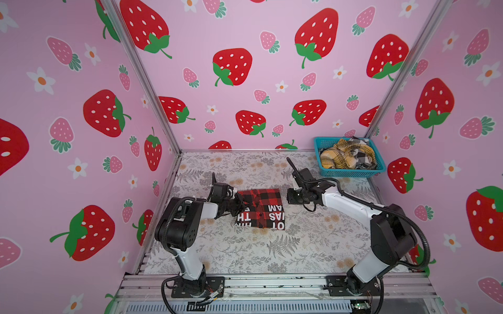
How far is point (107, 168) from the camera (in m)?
0.694
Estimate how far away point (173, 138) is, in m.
1.164
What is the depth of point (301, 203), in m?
0.794
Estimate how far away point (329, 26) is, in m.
0.762
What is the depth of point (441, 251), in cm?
66.8
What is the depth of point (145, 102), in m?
0.927
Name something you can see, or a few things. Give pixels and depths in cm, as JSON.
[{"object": "yellow plaid shirt", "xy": [344, 155], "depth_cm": 107.6}, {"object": "teal plastic basket", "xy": [337, 155], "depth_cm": 106.1}, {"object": "aluminium rail frame", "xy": [303, 293], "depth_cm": 74.2}]
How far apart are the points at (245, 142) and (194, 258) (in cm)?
77.5
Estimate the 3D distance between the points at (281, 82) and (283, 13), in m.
0.269
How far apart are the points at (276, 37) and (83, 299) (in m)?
1.156
